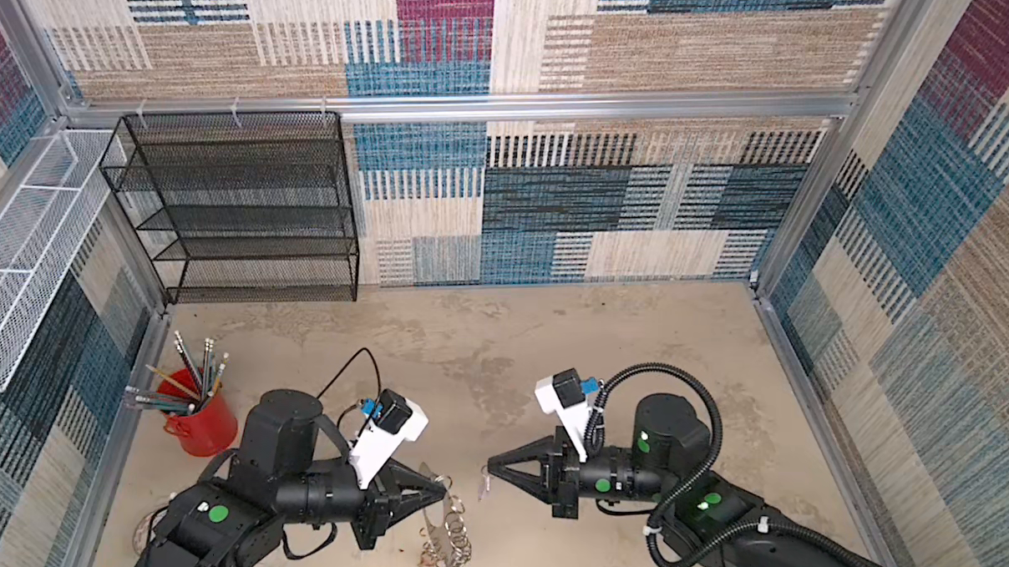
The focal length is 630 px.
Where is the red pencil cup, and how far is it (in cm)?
(202, 425), 93.8 cm
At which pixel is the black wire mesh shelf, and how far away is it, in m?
(259, 206), 1.115 m
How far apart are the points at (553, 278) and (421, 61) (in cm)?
50.9
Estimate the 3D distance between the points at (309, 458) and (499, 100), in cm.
66.2
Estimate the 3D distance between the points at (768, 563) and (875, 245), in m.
0.649
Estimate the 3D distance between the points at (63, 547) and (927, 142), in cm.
135.3
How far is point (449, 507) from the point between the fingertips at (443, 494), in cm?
1.7
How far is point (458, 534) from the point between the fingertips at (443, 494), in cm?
4.6
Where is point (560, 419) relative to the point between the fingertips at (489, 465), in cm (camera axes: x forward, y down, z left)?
-5.6, -5.8, -7.0
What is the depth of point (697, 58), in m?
0.924
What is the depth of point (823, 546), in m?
0.538
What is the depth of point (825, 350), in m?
1.095
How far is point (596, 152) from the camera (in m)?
1.055
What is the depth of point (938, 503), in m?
0.847
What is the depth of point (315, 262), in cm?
121.2
